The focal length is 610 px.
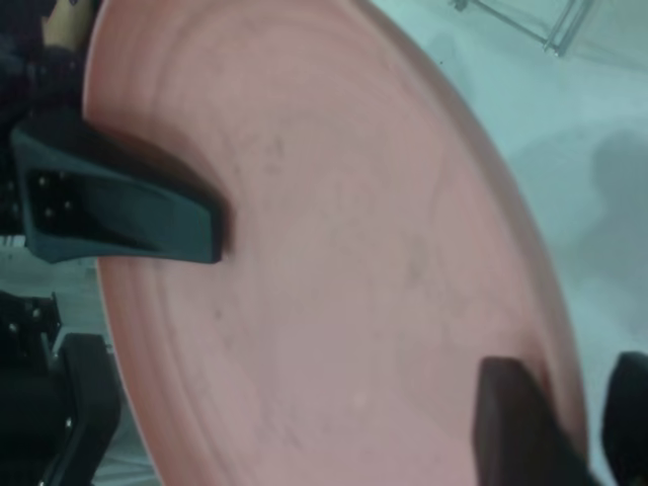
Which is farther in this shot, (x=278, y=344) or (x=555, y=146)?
(x=555, y=146)

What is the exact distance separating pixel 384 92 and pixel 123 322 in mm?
152

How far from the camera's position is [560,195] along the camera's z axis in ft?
1.006

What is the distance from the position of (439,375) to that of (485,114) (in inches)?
9.12

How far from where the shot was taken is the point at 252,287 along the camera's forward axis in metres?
0.202

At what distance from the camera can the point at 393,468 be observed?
0.542 feet

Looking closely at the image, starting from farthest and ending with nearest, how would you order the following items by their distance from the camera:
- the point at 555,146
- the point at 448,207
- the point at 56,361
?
the point at 56,361
the point at 555,146
the point at 448,207

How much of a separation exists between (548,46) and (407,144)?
8.36 inches

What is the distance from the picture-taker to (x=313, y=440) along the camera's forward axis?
0.610 feet

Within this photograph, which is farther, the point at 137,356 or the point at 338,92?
the point at 137,356

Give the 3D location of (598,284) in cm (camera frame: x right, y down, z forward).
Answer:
(12.9, 1.7, 28.7)

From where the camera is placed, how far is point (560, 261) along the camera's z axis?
30.3 centimetres

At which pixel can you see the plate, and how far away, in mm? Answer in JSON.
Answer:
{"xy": [353, 252], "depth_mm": 169}

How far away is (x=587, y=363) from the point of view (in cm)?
28.7

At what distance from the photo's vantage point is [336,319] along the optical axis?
176 mm

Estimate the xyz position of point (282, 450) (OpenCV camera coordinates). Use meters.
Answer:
(-0.011, 0.064, 0.196)

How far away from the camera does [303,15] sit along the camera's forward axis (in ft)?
0.529

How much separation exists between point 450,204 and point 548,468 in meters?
0.072
